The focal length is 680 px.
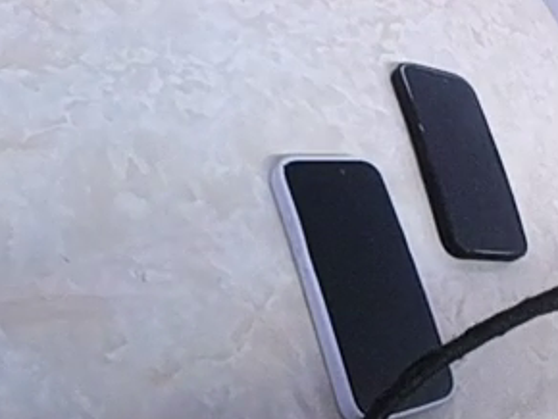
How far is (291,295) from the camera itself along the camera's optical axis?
1.133ft

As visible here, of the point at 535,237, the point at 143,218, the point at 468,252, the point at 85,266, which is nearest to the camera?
the point at 85,266

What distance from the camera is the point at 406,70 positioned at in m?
0.473

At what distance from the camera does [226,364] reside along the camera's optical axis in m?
0.308

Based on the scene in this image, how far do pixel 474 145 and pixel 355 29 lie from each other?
120 mm

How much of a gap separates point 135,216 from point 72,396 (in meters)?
0.095

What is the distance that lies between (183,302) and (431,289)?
0.525ft

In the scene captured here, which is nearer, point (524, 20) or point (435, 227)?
point (435, 227)

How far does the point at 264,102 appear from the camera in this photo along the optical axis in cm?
40.4

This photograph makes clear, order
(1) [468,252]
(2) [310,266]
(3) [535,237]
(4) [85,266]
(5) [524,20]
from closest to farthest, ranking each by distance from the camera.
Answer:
1. (4) [85,266]
2. (2) [310,266]
3. (1) [468,252]
4. (3) [535,237]
5. (5) [524,20]

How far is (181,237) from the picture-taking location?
33.0 cm

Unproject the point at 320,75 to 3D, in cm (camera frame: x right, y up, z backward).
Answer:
(2.8, 8.8, -44.2)

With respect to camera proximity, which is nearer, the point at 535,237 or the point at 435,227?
the point at 435,227

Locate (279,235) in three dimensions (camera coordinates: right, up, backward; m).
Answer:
(0.001, -0.014, -0.360)

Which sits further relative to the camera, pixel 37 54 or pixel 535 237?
pixel 535 237

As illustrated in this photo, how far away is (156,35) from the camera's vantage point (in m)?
0.388

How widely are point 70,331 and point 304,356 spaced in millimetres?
117

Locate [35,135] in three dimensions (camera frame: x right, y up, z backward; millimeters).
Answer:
(-118, 37, -316)

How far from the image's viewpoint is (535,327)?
43.0 centimetres

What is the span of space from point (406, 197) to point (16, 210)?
0.785 ft

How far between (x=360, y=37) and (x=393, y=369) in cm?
25.4

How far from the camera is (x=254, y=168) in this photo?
0.374m

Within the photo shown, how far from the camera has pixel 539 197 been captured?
1.659 feet
